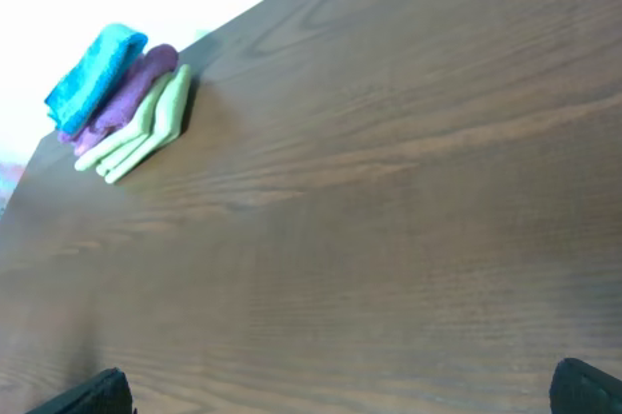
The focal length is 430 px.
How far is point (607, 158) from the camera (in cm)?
23.9
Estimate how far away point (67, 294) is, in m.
0.561
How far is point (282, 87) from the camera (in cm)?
46.8
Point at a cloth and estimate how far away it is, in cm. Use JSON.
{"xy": [75, 98], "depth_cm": 54.5}
